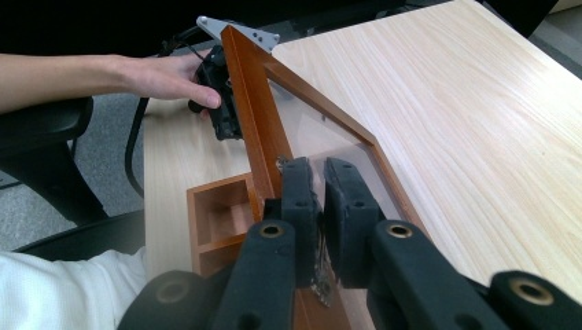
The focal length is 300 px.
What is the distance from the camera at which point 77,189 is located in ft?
1.551

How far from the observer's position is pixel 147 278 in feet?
1.019

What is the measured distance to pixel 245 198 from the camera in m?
0.334

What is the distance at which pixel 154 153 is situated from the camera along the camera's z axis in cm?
39.8

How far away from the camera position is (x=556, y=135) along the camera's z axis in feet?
1.197

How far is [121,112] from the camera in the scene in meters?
1.376

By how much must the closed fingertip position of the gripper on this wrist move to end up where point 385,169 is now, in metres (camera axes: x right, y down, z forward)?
(0.092, -0.001, 0.205)

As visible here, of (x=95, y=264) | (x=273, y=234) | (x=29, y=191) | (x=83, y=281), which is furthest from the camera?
(x=29, y=191)

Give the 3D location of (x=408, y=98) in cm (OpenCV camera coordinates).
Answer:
(16.5, -9.3, 41.7)

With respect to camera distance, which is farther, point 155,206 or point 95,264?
point 95,264

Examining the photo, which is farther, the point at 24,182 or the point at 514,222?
the point at 24,182

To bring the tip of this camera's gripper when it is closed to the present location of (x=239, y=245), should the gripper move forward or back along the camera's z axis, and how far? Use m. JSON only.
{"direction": "forward", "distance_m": 0.152}

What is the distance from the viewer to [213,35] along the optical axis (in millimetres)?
297

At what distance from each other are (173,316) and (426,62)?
498 mm

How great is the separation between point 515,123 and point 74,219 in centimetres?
69.8

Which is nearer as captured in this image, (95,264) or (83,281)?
(83,281)

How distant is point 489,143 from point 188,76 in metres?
0.374

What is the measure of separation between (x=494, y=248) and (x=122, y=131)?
1406 mm

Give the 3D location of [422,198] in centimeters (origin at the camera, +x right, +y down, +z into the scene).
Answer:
(14.7, 3.8, 33.3)

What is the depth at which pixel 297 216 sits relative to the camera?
7.9 centimetres

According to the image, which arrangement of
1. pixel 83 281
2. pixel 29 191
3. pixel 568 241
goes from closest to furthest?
pixel 568 241 → pixel 83 281 → pixel 29 191

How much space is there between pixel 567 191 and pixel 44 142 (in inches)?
23.46

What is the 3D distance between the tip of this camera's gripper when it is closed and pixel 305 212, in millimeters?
34

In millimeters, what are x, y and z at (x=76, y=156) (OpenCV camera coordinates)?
(-906, -36, 1252)

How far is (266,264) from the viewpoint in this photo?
6.0 cm

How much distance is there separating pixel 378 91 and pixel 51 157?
1.516 ft

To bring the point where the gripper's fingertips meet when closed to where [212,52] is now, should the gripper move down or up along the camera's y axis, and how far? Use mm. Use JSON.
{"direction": "up", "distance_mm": 125}
